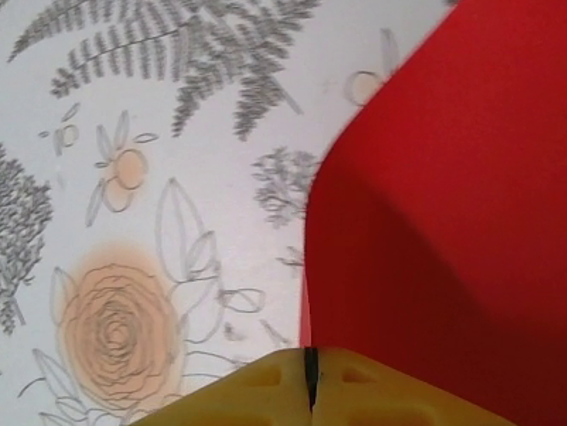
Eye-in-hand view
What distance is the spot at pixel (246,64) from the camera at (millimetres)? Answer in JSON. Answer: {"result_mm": 133}
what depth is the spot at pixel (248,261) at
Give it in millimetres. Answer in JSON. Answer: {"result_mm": 133}
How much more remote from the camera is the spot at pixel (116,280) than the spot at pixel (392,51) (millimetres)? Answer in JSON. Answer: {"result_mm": 33}
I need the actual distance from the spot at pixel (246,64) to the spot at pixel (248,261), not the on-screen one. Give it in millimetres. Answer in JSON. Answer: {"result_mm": 47}
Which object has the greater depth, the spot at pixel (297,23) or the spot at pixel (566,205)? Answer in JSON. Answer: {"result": "spot at pixel (297,23)"}
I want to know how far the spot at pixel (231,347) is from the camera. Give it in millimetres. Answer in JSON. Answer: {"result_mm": 135}
